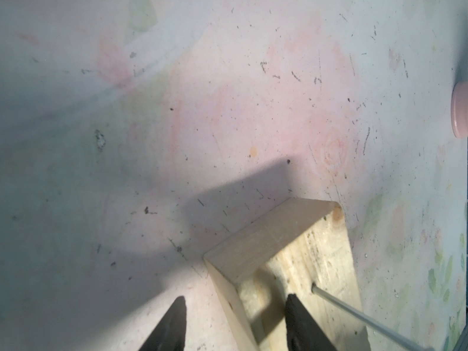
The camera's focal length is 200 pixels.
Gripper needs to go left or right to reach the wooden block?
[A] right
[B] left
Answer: [A] right
